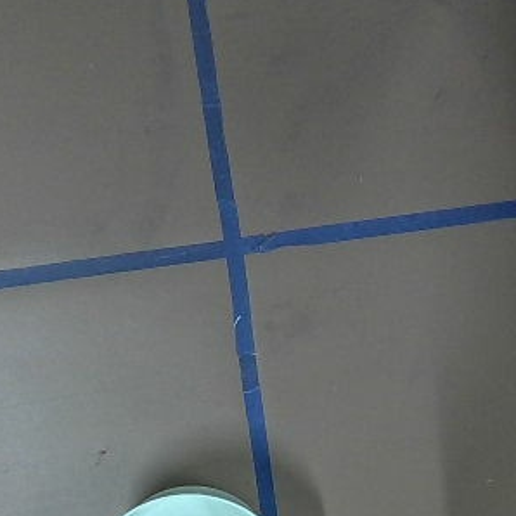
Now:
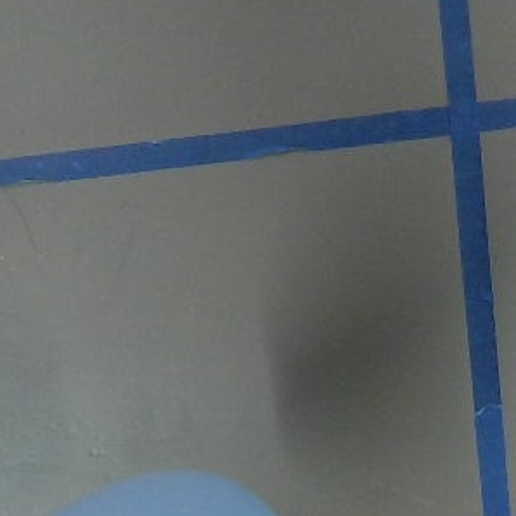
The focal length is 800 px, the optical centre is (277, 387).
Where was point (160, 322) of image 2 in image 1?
out of view
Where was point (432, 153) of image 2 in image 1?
out of view
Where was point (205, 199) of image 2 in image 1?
out of view
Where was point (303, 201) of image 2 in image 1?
out of view
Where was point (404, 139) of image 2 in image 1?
out of view
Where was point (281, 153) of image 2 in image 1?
out of view
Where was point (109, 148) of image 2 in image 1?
out of view
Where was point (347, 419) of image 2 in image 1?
out of view
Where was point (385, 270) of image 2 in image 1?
out of view
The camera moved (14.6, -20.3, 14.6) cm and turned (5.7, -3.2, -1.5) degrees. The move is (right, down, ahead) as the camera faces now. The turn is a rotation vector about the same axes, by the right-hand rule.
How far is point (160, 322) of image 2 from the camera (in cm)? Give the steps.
In image 1: out of view, so can't triangulate
Depth ≈ 28.5 cm
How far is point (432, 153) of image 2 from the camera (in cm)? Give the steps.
In image 1: out of view, so can't triangulate
Depth ≈ 27.6 cm
